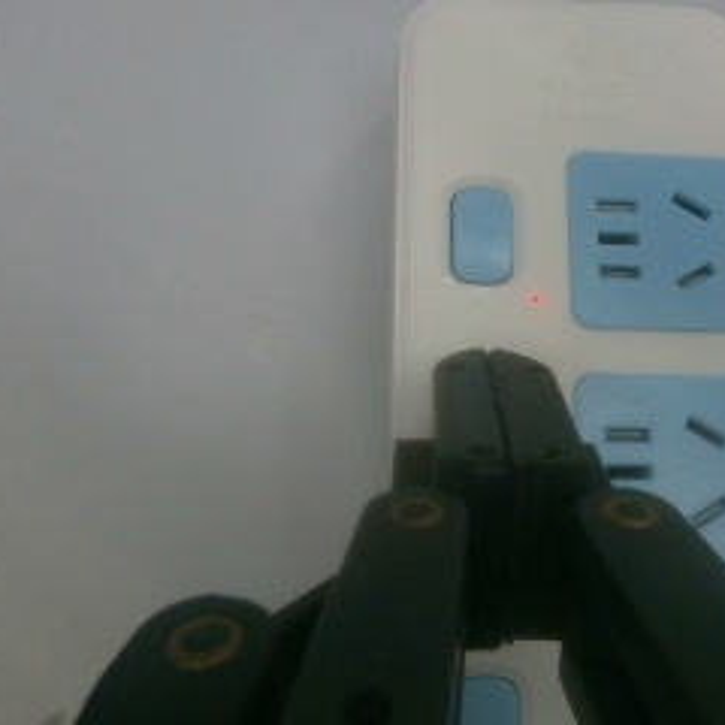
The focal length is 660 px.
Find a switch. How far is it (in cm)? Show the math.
Location: (481, 234)
Endpoints: (481, 188), (481, 285)
Span in pixels = 285 - 188 = 97 px
True span ≈ 1.8 cm
Depth = focal length * true span / span in pixels = 660 * 1.8 / 97 = 12.2 cm
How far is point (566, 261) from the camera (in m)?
0.120
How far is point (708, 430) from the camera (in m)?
0.116
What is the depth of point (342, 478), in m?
0.139
